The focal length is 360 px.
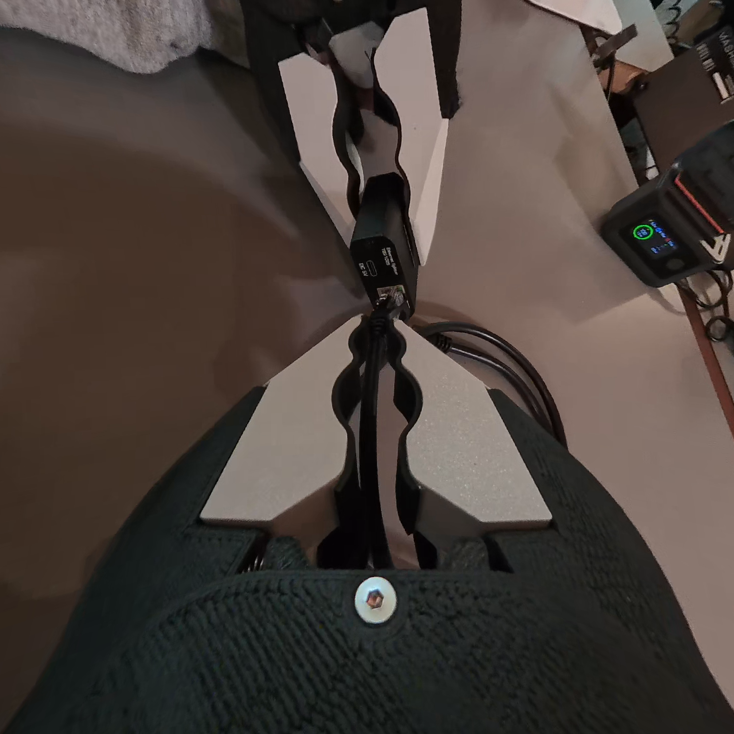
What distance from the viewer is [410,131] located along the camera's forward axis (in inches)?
6.03

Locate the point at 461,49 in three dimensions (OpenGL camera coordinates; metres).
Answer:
(0.079, 0.266, -0.286)

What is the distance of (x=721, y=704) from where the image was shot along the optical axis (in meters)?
0.044

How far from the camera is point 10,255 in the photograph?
153 mm

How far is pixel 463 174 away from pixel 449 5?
0.125 metres

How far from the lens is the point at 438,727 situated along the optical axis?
0.135 ft

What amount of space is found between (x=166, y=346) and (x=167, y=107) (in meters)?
0.134

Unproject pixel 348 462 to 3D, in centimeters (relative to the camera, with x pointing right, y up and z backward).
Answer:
(-0.4, -2.0, -7.6)

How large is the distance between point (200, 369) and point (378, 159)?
17.4 cm

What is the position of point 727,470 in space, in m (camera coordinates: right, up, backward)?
(0.284, -0.081, -0.275)

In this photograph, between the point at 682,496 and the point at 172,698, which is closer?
the point at 172,698

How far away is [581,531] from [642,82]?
0.573m

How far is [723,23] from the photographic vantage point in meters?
1.471

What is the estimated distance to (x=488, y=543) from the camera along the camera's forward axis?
63 millimetres

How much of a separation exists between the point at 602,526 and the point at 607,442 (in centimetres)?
21.7

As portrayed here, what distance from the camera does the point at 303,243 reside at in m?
0.199

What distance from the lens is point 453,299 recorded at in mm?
225

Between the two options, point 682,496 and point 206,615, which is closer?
point 206,615

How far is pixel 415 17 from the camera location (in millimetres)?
139
